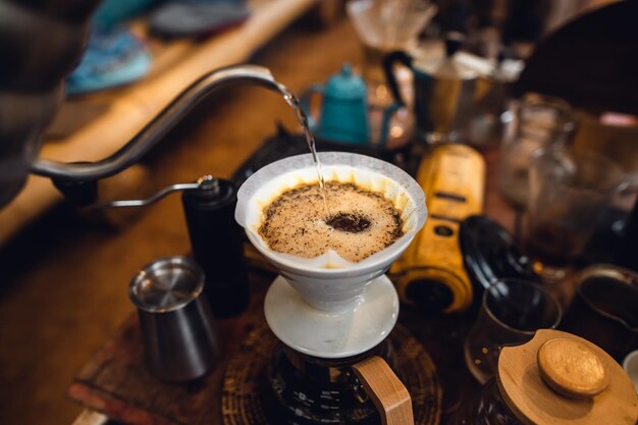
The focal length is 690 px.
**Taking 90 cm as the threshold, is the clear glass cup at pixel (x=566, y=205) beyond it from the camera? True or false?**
false

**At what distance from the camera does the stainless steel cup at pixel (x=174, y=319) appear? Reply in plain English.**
Its depth is about 46.3 cm.

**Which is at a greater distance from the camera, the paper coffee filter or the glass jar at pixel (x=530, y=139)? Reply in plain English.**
Looks like the glass jar.

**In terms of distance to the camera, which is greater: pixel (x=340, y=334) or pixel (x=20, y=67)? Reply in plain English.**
Pixel (x=340, y=334) is further away.

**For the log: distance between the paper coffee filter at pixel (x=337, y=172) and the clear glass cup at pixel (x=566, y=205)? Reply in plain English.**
Best guess: 23.2 cm.

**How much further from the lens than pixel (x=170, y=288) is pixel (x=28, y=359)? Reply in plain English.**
Something like 34.1 cm.

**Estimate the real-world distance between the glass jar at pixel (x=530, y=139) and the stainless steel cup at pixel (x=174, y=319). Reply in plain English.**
Around 38.7 cm, point to point.

